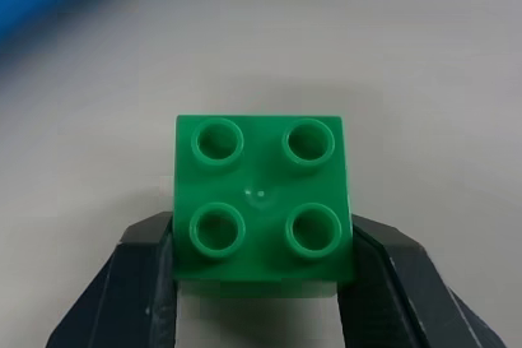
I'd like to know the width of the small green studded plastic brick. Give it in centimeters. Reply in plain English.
Around 3.1 centimeters, I'd say.
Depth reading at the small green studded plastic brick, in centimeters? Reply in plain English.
About 9.0 centimeters from the camera.
